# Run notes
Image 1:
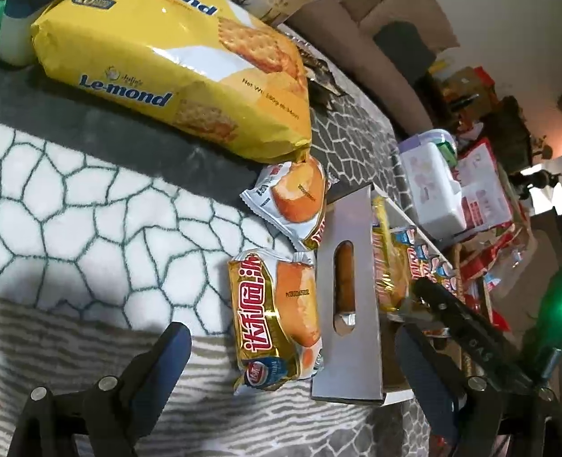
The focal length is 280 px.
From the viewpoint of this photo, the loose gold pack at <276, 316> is 6.1 inches away.
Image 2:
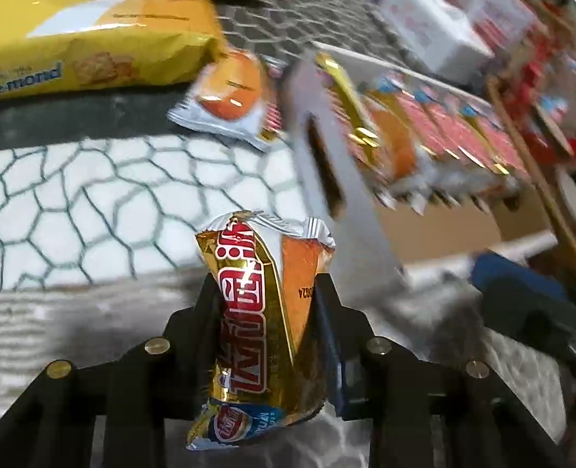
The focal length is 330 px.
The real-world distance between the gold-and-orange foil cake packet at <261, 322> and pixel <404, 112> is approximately 7.6 inches.
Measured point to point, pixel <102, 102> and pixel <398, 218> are 9.5 inches apart.
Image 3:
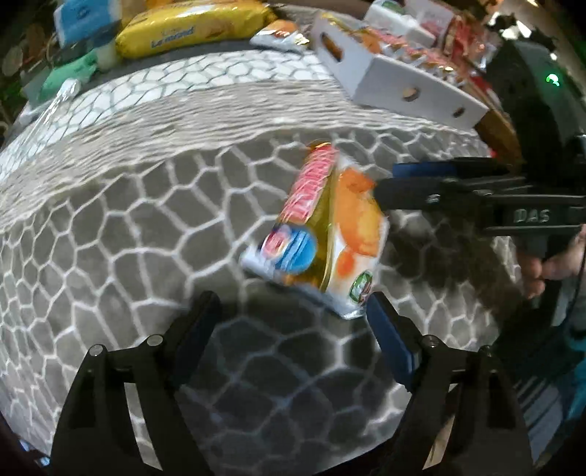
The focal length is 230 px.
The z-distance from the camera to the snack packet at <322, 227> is 4.2 inches.
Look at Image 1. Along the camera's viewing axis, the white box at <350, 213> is 9.2 inches out.
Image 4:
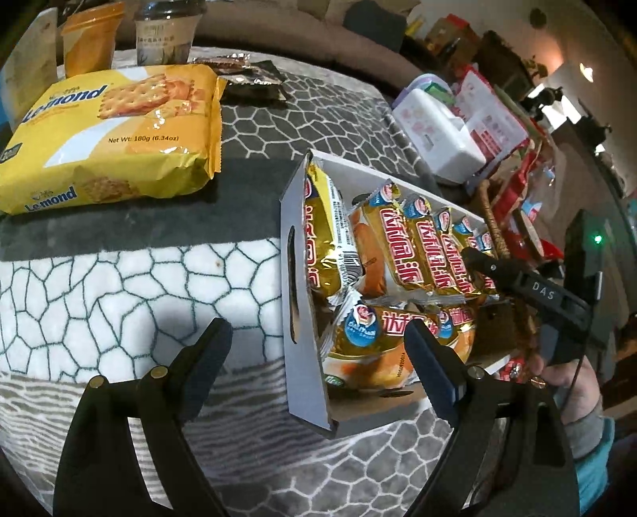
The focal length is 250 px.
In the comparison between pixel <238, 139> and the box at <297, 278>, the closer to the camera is the box at <297, 278>.
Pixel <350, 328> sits 5.1 inches from the camera.
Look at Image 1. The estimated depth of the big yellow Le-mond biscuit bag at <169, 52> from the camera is 4.9 inches.
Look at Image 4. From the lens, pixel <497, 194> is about 13.3 inches away.
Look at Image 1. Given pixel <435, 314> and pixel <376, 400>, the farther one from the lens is pixel <435, 314>.
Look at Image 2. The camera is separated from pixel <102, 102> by 7.6 inches.
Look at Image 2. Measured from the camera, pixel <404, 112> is 8.8 inches away.
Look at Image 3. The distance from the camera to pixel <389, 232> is 6.1 inches.
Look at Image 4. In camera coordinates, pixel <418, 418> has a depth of 7.1 inches.
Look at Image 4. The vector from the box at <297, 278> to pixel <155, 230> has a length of 4.5 inches.
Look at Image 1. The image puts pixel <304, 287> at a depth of 6.8 inches.
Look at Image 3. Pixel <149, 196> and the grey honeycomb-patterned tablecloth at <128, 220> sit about 0.9 inches from each other.
